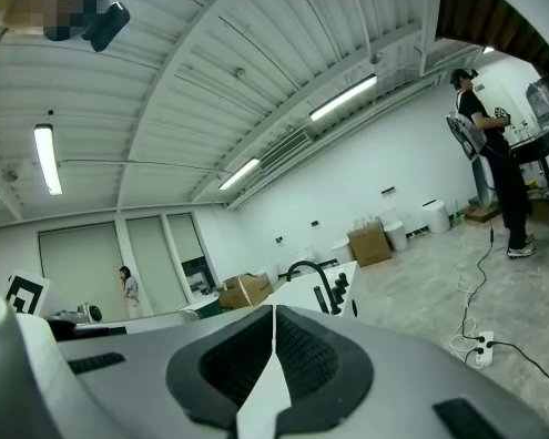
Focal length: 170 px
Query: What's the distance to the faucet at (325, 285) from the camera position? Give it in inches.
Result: 29.0 inches
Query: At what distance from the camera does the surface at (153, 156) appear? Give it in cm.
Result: 222.5 centimeters
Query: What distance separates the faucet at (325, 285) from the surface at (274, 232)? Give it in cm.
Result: 392.2 centimeters
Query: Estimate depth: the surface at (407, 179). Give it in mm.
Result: 2798 millimeters
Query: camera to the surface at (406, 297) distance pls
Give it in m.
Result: 1.296 meters
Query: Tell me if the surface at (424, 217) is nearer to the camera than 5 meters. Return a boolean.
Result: true
